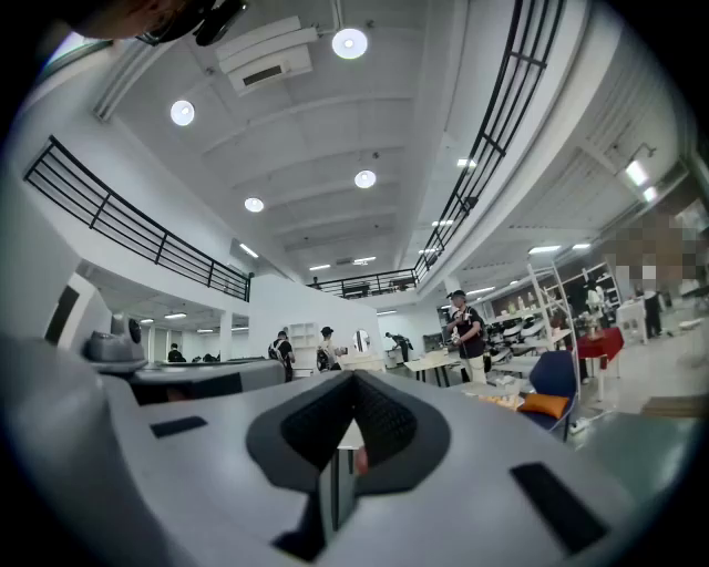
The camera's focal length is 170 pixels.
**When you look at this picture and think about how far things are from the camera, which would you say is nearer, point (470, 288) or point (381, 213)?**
point (470, 288)

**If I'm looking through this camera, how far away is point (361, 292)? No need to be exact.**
5.9 meters

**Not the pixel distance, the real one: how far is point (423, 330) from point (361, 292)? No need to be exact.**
2.7 meters

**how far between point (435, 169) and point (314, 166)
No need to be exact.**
3.1 meters

